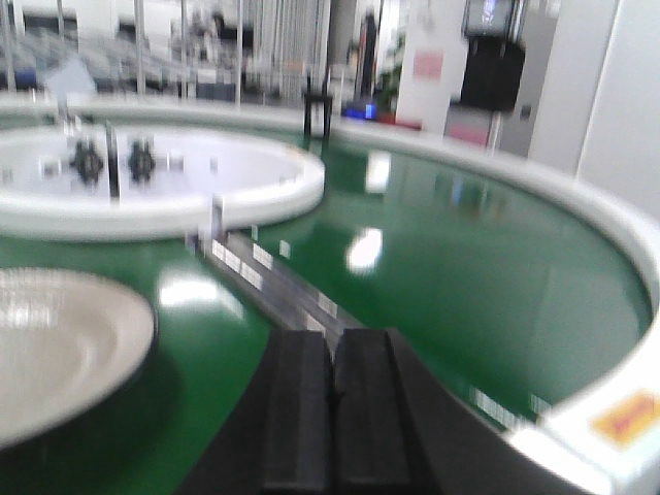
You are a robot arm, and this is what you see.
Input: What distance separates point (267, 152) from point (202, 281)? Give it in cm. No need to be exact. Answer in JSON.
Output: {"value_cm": 59}
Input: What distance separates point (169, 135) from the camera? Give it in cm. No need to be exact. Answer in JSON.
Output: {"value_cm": 114}
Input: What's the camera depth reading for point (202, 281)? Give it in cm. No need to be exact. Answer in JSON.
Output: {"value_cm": 56}
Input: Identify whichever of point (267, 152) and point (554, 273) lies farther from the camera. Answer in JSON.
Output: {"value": "point (267, 152)"}
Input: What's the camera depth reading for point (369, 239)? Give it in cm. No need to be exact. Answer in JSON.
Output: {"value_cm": 74}
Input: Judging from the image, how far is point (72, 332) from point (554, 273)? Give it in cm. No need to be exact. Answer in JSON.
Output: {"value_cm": 58}
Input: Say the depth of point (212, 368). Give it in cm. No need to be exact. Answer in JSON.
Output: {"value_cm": 41}
